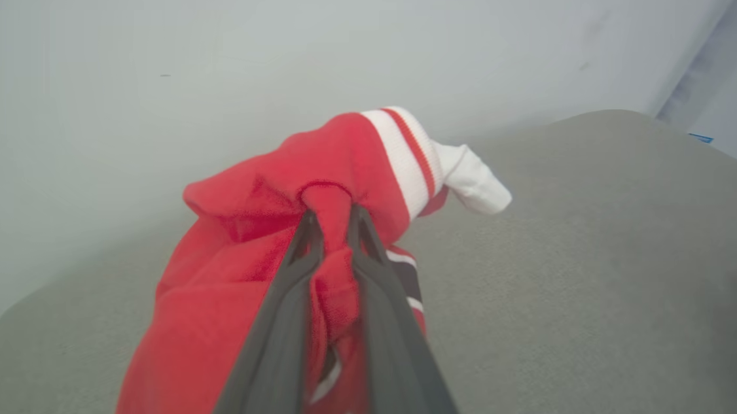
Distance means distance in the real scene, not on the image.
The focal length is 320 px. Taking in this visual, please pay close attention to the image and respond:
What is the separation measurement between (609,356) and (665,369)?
0.168ft

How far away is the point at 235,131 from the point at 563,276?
1.556 feet

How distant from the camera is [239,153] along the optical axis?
0.498m

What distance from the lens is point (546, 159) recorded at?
52.9cm

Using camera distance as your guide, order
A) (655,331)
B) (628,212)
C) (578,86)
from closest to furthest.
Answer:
1. (655,331)
2. (628,212)
3. (578,86)

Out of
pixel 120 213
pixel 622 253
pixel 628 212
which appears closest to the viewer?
pixel 622 253

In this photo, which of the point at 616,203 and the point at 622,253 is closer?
the point at 622,253

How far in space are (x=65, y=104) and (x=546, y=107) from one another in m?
0.810

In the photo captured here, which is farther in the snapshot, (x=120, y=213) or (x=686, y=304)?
(x=120, y=213)

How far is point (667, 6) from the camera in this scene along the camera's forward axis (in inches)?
23.05

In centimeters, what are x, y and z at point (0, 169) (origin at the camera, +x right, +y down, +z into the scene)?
(-52.1, -5.1, 39.1)

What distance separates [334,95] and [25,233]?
0.556 meters

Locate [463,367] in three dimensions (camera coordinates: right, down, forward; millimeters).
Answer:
(85, 145, 296)

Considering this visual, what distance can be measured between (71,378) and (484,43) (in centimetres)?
68.6

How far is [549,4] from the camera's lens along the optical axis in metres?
0.508

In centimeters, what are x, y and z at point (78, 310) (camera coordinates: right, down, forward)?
(-33.1, 12.0, 33.6)

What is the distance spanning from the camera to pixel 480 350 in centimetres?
30.6

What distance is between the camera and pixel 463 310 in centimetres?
33.4

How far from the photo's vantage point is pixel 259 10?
0.380 metres

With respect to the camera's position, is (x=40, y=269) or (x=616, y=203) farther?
(x=40, y=269)

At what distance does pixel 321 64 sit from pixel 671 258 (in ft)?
1.673

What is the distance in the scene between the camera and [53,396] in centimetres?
27.1

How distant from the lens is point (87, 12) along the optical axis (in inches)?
12.62
